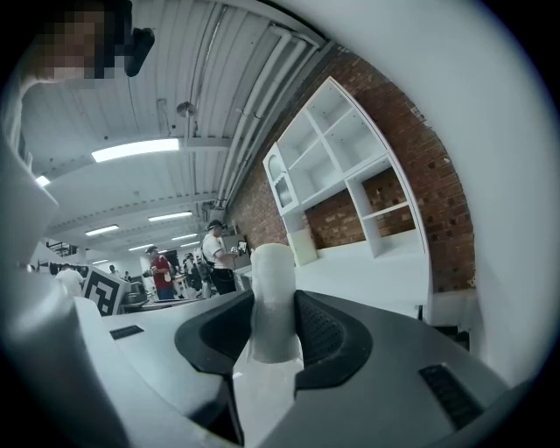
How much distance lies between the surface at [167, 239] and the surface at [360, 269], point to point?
Around 5.07 metres
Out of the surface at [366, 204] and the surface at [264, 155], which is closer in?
The surface at [366, 204]
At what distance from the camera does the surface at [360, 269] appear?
Around 0.60 metres
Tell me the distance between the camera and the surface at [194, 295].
Around 3.30 metres
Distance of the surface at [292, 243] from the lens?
Around 1.17 metres
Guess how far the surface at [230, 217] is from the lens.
Around 3.72 metres
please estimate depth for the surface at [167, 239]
Around 3.59 metres
